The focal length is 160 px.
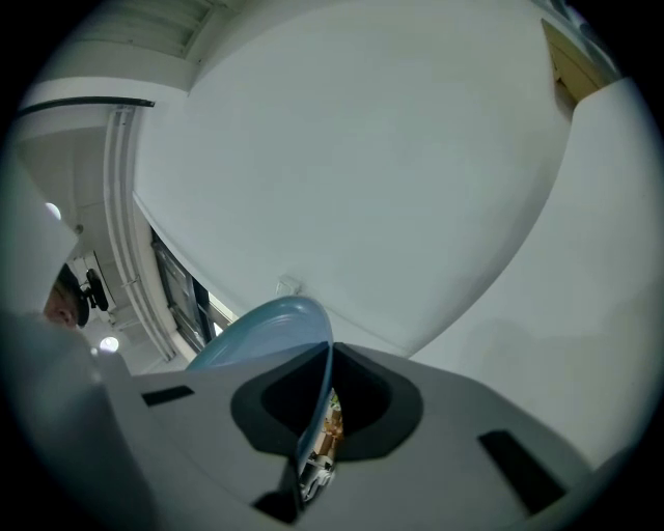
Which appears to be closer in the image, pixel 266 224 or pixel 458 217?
pixel 458 217

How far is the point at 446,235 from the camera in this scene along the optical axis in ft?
1.16

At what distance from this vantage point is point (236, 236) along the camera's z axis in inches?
23.90

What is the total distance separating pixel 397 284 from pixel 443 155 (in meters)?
0.37

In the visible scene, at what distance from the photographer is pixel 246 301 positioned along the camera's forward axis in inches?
28.86

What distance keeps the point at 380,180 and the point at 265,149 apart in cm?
39.7

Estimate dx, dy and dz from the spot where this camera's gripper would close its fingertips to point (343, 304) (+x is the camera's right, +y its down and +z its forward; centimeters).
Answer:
(3.1, 8.4, 42.8)

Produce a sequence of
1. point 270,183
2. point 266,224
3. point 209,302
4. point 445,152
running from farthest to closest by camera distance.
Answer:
1. point 209,302
2. point 266,224
3. point 270,183
4. point 445,152

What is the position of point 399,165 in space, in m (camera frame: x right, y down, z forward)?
(0.158, -0.251, 0.338)

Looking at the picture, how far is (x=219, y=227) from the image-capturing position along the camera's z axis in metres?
0.63

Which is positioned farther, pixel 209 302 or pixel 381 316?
pixel 209 302

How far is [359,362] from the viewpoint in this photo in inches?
3.04

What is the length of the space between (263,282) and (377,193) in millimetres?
562

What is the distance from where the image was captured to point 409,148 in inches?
12.42

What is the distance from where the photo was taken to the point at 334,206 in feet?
1.41

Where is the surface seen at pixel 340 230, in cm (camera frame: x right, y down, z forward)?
(1.1, -10.1, 44.8)

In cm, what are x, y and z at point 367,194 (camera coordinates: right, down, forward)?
(8.1, -18.8, 38.9)

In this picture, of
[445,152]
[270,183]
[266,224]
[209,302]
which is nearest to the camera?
[445,152]

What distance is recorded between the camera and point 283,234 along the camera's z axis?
51.9cm

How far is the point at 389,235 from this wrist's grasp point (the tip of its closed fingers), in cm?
36.1

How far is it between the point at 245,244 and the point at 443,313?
30.53 inches

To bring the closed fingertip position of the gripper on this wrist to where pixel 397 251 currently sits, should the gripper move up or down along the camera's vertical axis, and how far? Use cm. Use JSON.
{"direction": "up", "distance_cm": 9.1}

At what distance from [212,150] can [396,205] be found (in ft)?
2.66

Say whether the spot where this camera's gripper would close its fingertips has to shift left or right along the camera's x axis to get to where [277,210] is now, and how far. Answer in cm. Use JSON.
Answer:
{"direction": "left", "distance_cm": 19.4}

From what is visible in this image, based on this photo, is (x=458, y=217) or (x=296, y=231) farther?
(x=296, y=231)

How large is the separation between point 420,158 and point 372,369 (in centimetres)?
44.4

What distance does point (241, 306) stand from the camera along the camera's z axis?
0.77 meters
